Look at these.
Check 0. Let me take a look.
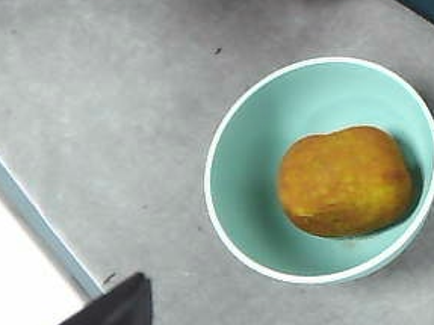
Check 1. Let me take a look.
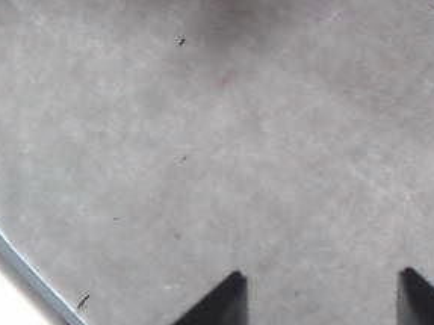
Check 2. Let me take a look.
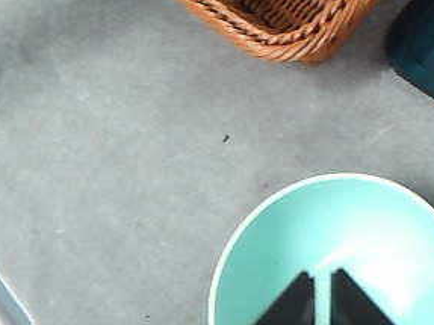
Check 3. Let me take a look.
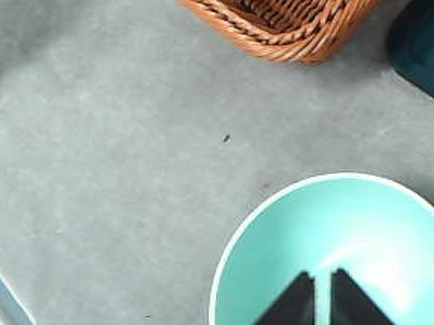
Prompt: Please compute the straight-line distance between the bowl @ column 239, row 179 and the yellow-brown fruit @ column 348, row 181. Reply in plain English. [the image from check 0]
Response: The distance separating the bowl @ column 239, row 179 and the yellow-brown fruit @ column 348, row 181 is roughly 0.064 m.

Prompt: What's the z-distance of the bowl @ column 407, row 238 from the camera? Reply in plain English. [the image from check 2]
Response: The photo places the bowl @ column 407, row 238 at a depth of 0.341 m.

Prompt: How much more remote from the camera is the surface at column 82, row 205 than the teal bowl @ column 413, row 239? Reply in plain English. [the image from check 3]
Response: The range offset of the surface at column 82, row 205 beyond the teal bowl @ column 413, row 239 is 0.103 m.

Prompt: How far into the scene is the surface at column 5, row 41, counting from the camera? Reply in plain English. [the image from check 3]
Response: Looking through the camera, the surface at column 5, row 41 is about 0.525 m away.

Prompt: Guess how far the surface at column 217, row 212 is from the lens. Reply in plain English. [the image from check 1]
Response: Relative to the camera, the surface at column 217, row 212 sits at a depth of 0.365 m.

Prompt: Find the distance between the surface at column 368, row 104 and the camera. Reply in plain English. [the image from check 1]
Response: The distance between the camera and the surface at column 368, row 104 comes out to 0.349 m.

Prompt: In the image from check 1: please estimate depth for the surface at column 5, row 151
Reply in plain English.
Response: The photo places the surface at column 5, row 151 at a depth of 0.445 m.

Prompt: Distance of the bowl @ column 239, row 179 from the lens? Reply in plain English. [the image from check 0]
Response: The bowl @ column 239, row 179 has a depth from the camera of 0.372 m.

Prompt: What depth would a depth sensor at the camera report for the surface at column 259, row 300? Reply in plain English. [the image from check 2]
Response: The surface at column 259, row 300 is at a depth of 0.340 m.

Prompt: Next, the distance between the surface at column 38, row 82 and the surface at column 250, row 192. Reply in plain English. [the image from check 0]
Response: A straight line from the surface at column 38, row 82 to the surface at column 250, row 192 would be 0.204 m long.

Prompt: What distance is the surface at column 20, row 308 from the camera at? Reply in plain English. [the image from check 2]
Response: From the lens, the surface at column 20, row 308 is about 0.429 m away.

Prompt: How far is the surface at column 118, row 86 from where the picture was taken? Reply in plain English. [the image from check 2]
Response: Seen from the camera, the surface at column 118, row 86 lies at a depth of 0.471 m.

